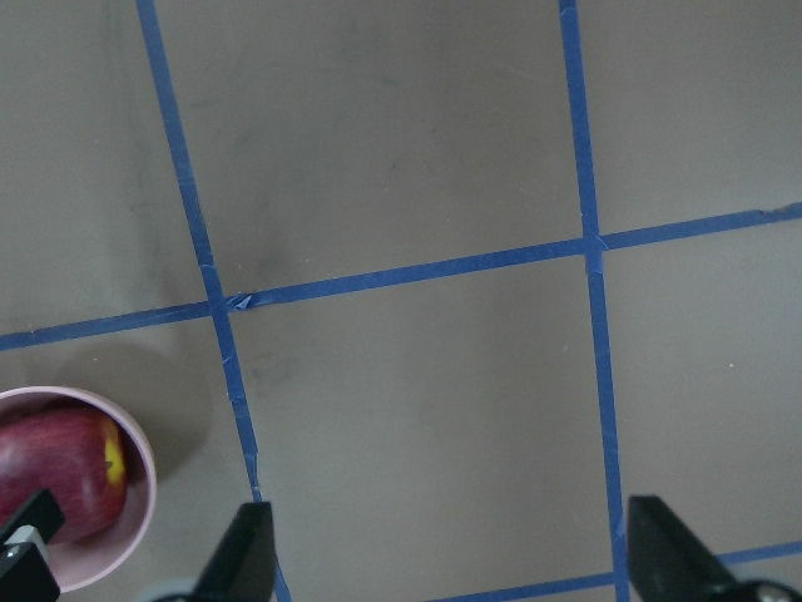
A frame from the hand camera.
Question: Measure how far the bowl at [84, 561] sits above or below the gripper's centerline in the wrist view. (Unit: inches)
Answer: Down by 4.6 in.

